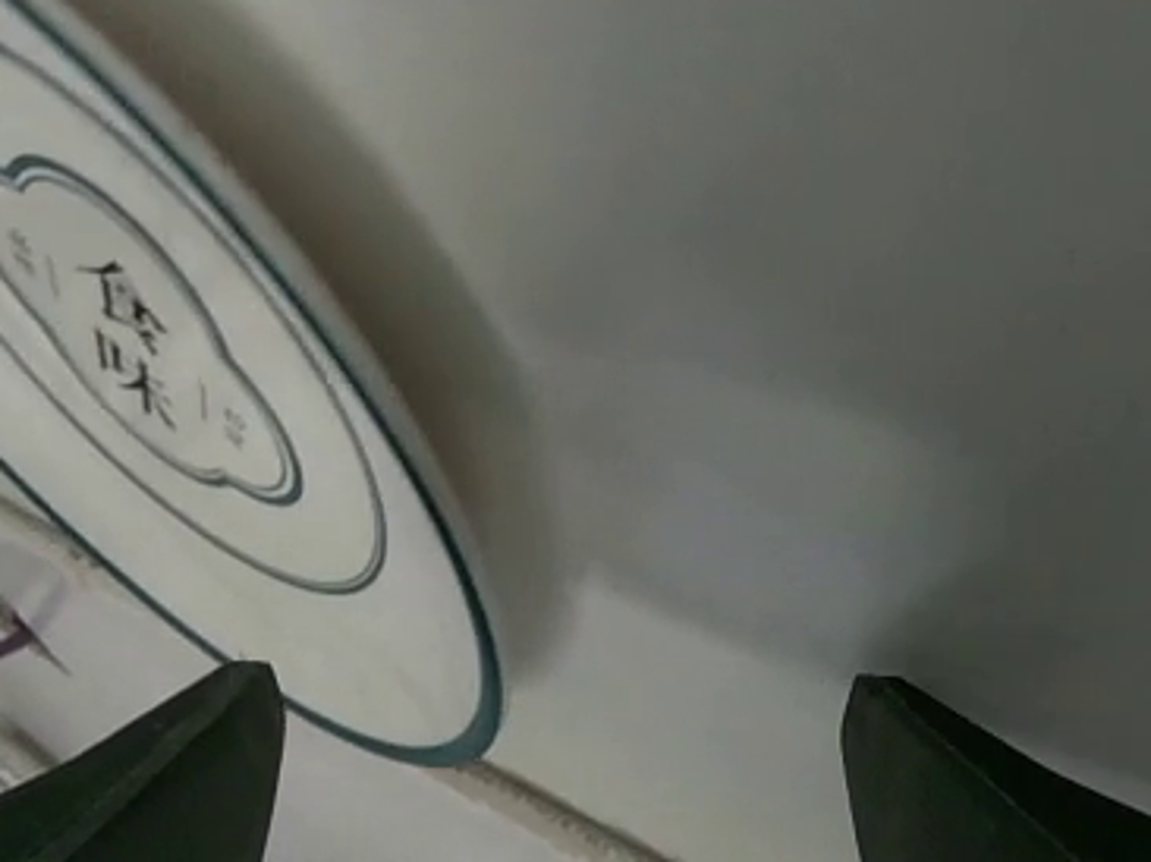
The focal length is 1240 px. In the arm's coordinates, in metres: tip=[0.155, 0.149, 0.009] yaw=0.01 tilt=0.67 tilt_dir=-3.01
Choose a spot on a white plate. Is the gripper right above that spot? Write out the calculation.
White plate: at (73, 275)
Going straight down, the gripper lands at: (674, 567)
Gap right in the picture: about -0.116 m
Gap up in the picture: about -0.009 m, ignoring height (the point only appears above the landing spot because of the viewpoint)
Picture right, in the arm's axes = (cos(yaw), sin(yaw)) = (cos(0.01), sin(0.01)) = (1.000, 0.010)
Picture up, in the arm's axes = (-sin(yaw), cos(yaw)) = (-0.010, 1.000)
Move = gap right * picture right + gap up * picture up = -0.116 * (1.000, 0.010) + (-0.009) * (-0.010, 1.000) = (-0.116, -0.010) m
Target = tip + move = (0.155, 0.149) + (-0.116, -0.010) = (0.039, 0.139) m
Length of the move = sqrt((-0.116)^2 + (-0.010)^2) = 0.116 m
Lined up (within 0.02 m)? 0.116 >= 0.02, so no
